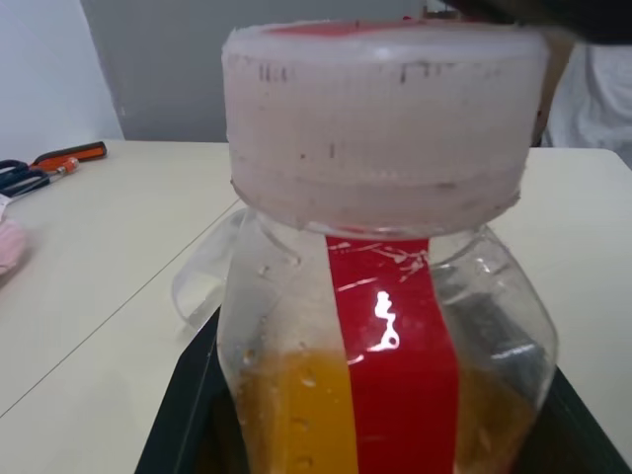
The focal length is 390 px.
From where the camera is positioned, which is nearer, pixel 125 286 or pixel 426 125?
pixel 426 125

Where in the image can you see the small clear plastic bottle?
[380,326]

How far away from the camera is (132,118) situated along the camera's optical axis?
720 millimetres

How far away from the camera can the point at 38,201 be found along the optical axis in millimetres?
452

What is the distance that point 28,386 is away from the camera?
21.4 cm

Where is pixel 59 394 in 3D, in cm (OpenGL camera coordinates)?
(-13.7, -8.3, -20.8)

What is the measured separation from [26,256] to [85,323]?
0.132 m

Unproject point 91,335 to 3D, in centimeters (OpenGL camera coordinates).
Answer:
(-14.2, -6.0, -24.6)

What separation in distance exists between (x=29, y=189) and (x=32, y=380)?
359mm

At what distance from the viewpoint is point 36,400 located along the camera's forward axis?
206mm

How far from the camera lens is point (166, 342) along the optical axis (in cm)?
23.8

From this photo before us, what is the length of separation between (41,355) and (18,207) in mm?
290

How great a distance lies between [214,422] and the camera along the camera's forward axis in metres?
0.061

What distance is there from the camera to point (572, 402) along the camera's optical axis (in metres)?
0.063

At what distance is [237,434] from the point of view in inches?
2.49

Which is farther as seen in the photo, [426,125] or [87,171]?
[87,171]

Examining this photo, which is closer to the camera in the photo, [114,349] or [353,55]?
[353,55]
